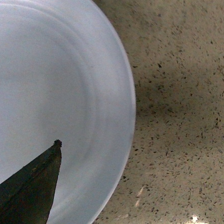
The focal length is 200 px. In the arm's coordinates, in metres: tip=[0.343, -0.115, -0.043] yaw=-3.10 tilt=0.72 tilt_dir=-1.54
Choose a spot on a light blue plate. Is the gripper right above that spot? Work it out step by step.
Light blue plate: pixel (41, 93)
Going straight down, the gripper lands at: (135, 148)
Error right in the image ≈ -0.068 m
Error up in the image ≈ 0.037 m
Image right, in the arm's axes = (cos(yaw), sin(yaw)) = (cos(-3.10), sin(-3.10)) = (-0.999, -0.042)
Image up, in the arm's axes = (-sin(yaw), cos(yaw)) = (0.042, -0.999)
Move = error right * image right + error up * image up = -0.068 * (-0.999, -0.042) + 0.037 * (0.042, -0.999) = (0.069, -0.034) m
New position = tip + move = (0.343, -0.115) + (0.069, -0.034) = (0.412, -0.149) m
Length of the move = sqrt(0.069^2 + (-0.034)^2) = 0.077 m
Lined up (within 0.02 m)? 0.077 >= 0.02, so no
